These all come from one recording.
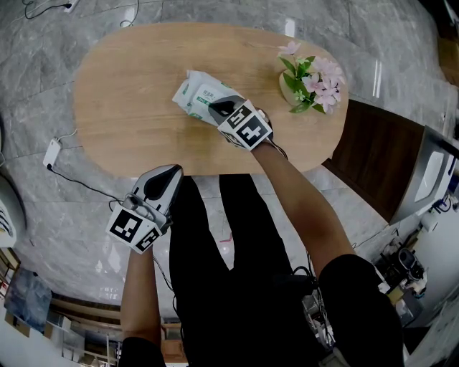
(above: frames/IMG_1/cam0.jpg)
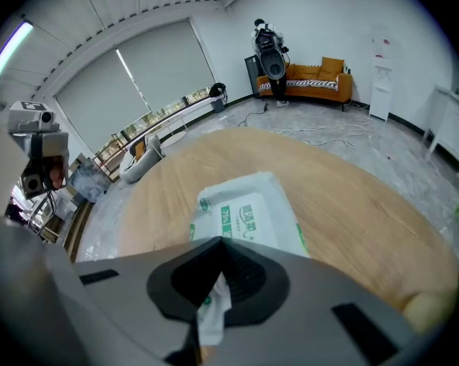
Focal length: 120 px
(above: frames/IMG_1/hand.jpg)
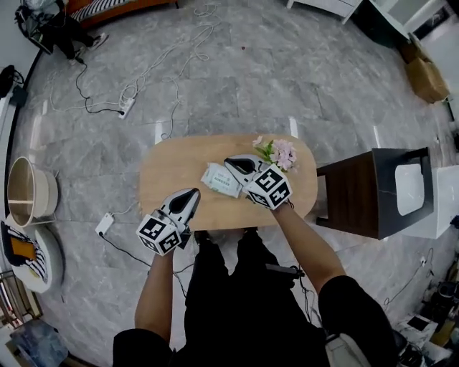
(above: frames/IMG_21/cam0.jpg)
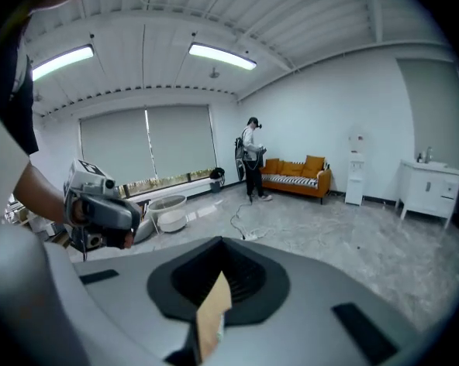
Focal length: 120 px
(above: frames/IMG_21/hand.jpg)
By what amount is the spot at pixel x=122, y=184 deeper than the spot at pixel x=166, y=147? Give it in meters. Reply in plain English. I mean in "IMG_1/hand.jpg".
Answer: Close to 0.26 m.
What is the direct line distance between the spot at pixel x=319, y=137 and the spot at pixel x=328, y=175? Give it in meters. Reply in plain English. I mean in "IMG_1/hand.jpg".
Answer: Somewhere around 1.13 m.
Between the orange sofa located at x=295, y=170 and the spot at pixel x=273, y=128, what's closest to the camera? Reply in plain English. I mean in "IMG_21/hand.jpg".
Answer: Should be the orange sofa located at x=295, y=170.
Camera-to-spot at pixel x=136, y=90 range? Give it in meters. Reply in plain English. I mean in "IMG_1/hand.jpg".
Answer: I'd estimate 1.66 m.
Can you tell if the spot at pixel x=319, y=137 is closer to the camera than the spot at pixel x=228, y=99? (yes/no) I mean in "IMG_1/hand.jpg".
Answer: Yes.
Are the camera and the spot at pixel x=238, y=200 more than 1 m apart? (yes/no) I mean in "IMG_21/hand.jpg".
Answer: Yes.
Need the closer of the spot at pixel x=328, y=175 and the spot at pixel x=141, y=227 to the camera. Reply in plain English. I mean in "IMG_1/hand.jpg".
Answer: The spot at pixel x=328, y=175.
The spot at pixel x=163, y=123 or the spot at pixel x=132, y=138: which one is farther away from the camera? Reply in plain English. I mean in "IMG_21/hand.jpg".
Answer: That would be the spot at pixel x=163, y=123.
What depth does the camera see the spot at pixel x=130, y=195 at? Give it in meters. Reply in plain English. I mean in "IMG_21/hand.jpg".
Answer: Looks like 2.39 m.
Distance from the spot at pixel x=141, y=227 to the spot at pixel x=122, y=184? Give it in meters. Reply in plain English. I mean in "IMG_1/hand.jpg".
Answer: I'd say 2.30 m.
